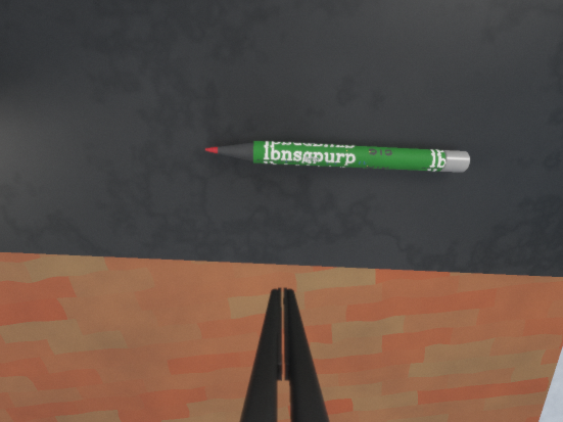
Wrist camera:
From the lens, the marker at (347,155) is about 182 mm away.
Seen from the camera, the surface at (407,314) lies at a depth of 243 mm.
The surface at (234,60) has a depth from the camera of 173 mm.
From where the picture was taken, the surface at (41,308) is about 228 mm away.
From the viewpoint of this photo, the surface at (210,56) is 172 mm away.
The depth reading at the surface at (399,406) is 281 mm.
